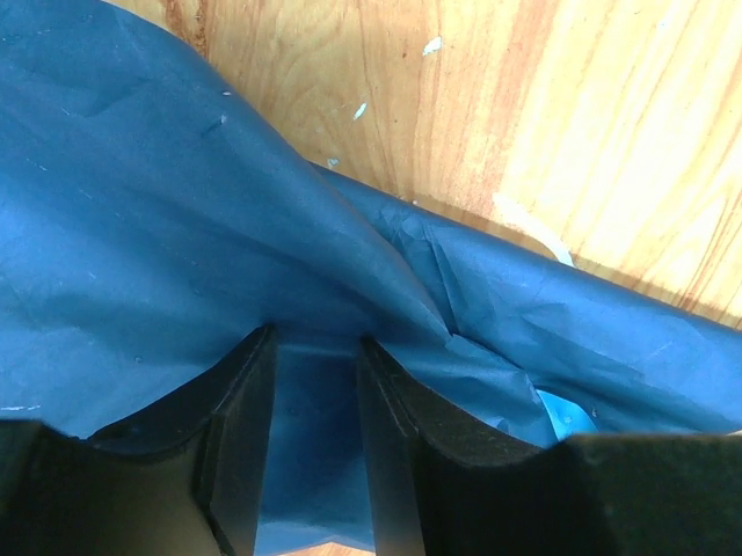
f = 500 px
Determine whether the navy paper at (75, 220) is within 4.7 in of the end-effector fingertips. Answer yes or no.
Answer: Yes
